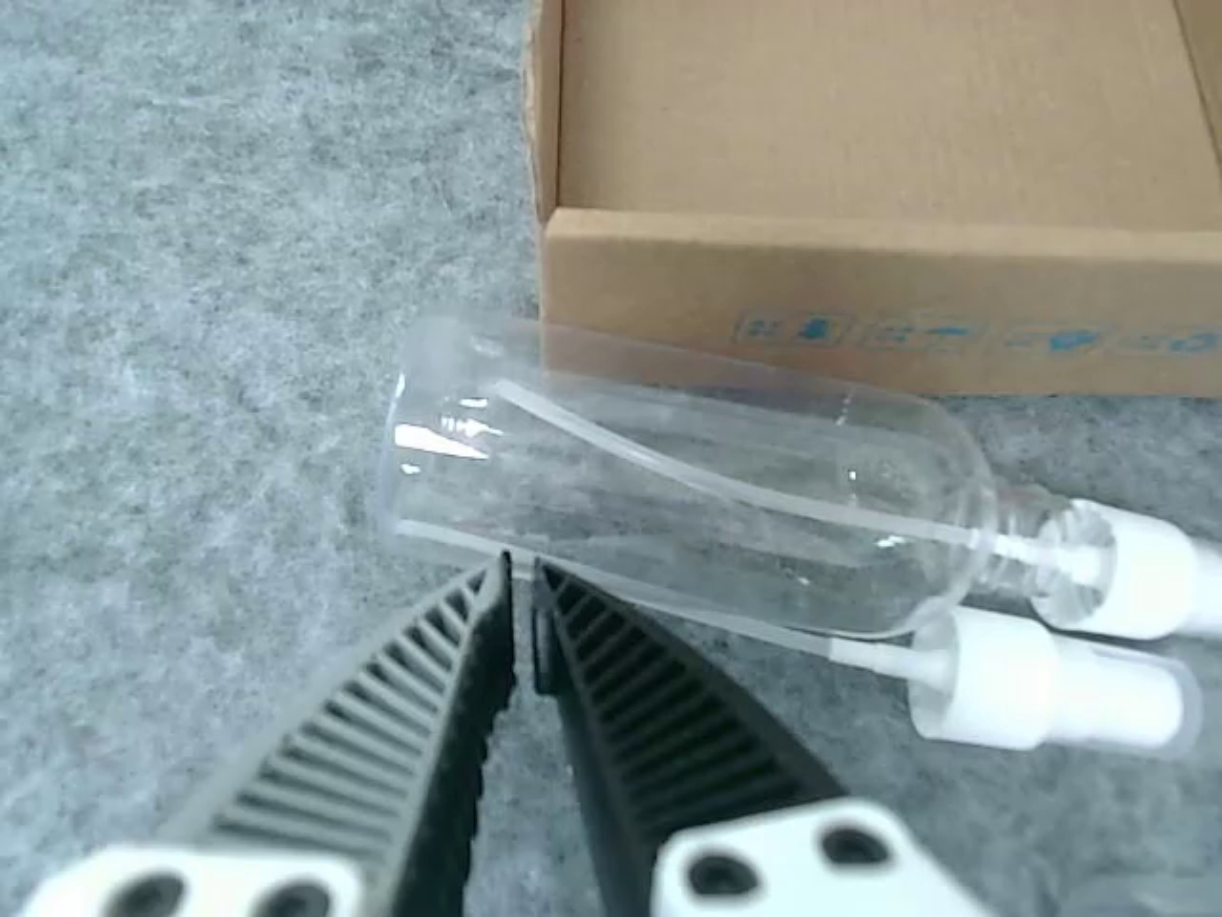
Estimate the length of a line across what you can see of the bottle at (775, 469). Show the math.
True size: about 4.4 cm
Edges: (747, 615), (794, 374)
Size in the image = sqrt((794 - 747)^2 + (615 - 374)^2) = 246 px
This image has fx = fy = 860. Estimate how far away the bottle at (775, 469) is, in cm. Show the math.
Depth = focal length * true size / size in the image = 860 * 4.4 / 246 = 15.4 cm
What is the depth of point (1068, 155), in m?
0.192
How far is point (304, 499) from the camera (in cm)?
16.1
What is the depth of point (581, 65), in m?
0.197
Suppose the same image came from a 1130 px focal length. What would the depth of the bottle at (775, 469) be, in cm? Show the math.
Depth = focal length * true size / size in the image = 1130 * 4.4 / 246 = 20.2 cm
